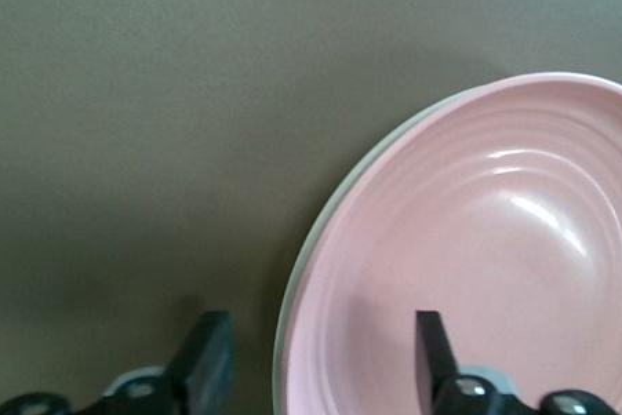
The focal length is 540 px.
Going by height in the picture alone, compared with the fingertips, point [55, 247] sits higher.
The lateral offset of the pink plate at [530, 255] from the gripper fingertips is 7 cm right.
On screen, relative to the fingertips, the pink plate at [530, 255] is higher.
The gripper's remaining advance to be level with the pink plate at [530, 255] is 3 cm.
